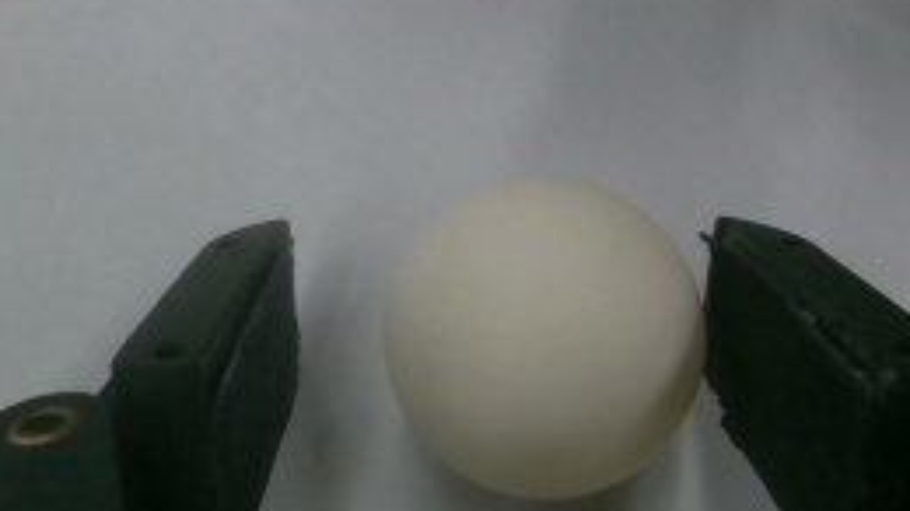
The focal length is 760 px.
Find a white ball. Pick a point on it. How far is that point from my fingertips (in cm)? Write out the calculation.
Where the fingertips would meet: pixel (492, 278), depth ≈ 11.4 cm
White ball: pixel (544, 313), depth ≈ 8.2 cm
Forward = object depth − fingertip depth = 8.2 − 11.4 = -3.2 cm
Right of the fingertips ≈ 0.3 cm
Down from the fingertips ≈ 0.2 cm
Distance = √(forward² + right² + down²) = √((-3.2)² + 0.3² + 0.2²) = 3.2 cm
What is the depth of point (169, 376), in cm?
6.4
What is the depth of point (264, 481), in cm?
8.1
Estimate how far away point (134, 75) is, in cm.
14.3
